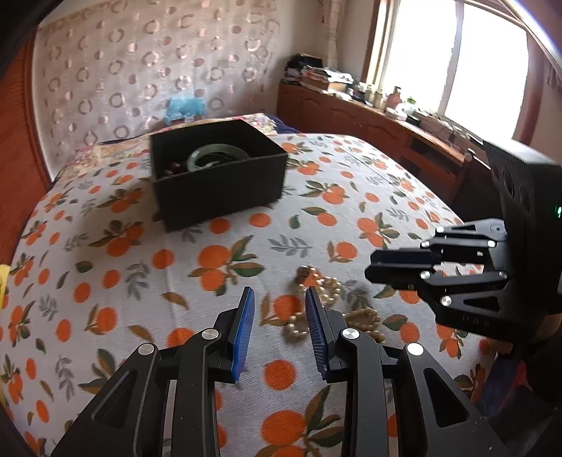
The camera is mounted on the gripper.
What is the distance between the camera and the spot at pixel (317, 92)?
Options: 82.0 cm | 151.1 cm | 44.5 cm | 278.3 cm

151.1 cm

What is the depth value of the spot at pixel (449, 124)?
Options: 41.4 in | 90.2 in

41.4 in

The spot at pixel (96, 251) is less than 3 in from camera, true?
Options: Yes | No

No

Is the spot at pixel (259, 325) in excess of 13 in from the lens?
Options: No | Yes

No

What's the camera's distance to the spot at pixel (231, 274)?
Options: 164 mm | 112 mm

164 mm

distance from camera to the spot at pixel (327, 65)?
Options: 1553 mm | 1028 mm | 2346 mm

1553 mm

